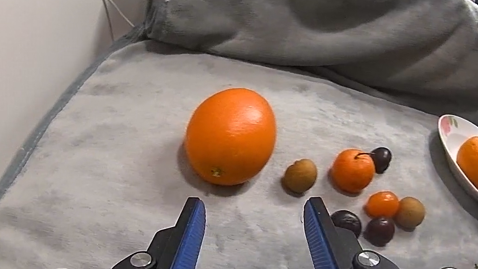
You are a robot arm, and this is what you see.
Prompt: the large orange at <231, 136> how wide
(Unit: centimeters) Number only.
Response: 6.2

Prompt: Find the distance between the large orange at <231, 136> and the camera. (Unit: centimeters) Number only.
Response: 17.8

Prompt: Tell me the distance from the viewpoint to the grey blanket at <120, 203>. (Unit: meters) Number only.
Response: 0.167

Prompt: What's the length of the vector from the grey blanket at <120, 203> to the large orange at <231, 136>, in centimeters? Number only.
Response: 8.5

